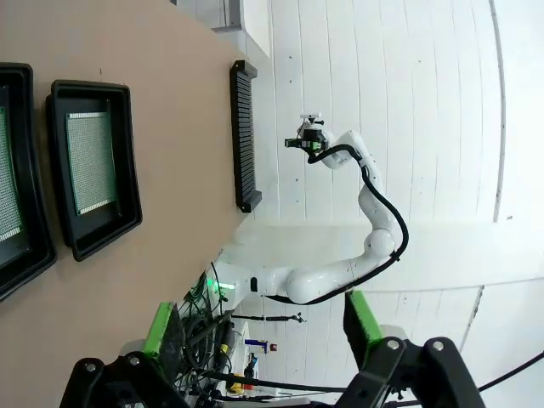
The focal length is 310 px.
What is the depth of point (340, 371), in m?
2.622
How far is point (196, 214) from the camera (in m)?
0.671
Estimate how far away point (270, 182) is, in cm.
222.8
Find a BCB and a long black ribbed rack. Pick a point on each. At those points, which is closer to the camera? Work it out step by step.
BCB: at (88, 162), depth ≈ 32.8 cm
Long black ribbed rack: at (245, 136), depth ≈ 99.0 cm
Compare the depths: 32.8 < 99.0
Closer to the camera: BCB
